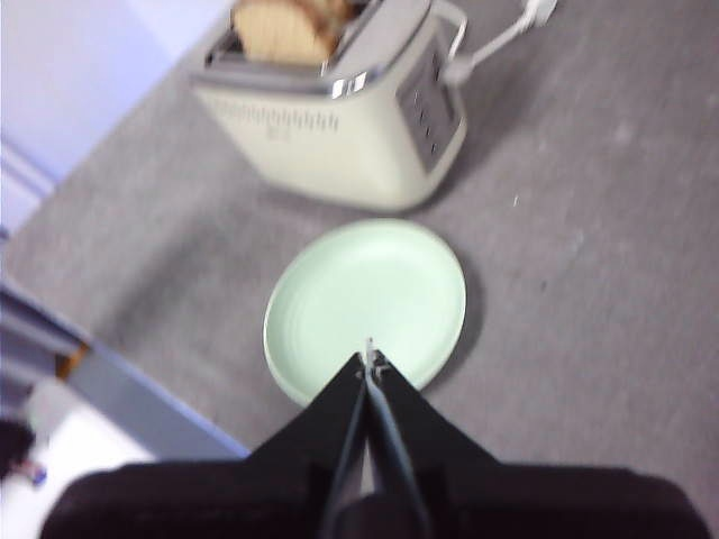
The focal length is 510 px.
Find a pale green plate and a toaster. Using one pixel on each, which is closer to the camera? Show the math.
Pale green plate: pixel (380, 280), depth ≈ 50.2 cm
Toaster: pixel (363, 129), depth ≈ 42.8 cm
Depths: 42.8 < 50.2
Answer: toaster
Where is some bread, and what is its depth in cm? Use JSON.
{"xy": [278, 30], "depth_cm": 44.2}
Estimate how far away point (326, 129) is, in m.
0.443
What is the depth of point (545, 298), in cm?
43.6
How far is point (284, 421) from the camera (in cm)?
46.4
